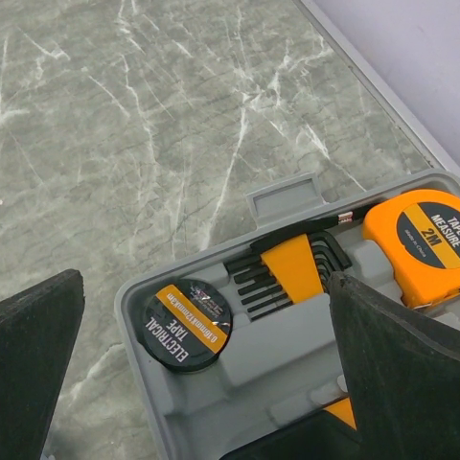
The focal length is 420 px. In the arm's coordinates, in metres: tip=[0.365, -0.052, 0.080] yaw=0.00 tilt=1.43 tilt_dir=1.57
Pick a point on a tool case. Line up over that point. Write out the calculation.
Tool case: at (232, 402)
Going straight down, the gripper lands at: (212, 330)
Error right in the picture: about 0.009 m
Error up in the picture: about -0.030 m
Picture right, in the arm's axes = (cos(yaw), sin(yaw)) = (cos(0.00), sin(0.00)) = (1.000, 0.000)
Picture up, in the arm's axes = (-sin(yaw), cos(yaw)) = (0.000, 1.000)
Move = error right * picture right + error up * picture up = 0.009 * (1.000, 0.000) + (-0.030) * (0.000, 1.000) = (0.009, -0.030) m
New position = tip + move = (0.365, -0.052) + (0.009, -0.030) = (0.374, -0.082) m
Distance to move = sqrt(0.009^2 + (-0.030)^2) = 0.031 m
Lined up already (within 0.02 m)? 0.031 >= 0.02, so no
